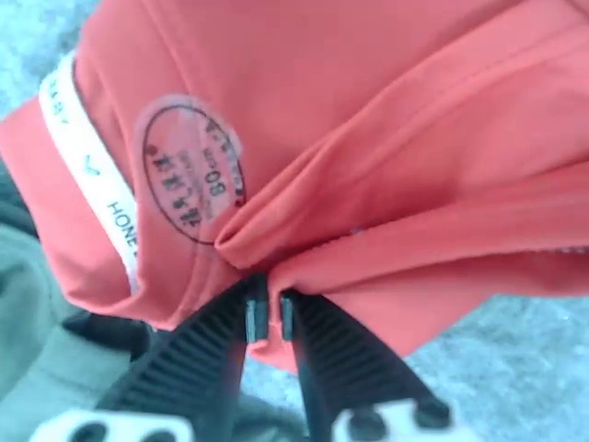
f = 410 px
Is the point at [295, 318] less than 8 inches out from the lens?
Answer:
yes
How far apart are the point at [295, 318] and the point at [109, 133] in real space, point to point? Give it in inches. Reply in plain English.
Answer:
In the real scene, the point at [295, 318] and the point at [109, 133] are separated by 2.6 inches, point to point.
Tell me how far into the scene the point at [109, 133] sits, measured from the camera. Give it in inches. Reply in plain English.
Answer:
From the viewpoint of this photo, the point at [109, 133] is 3.6 inches away.
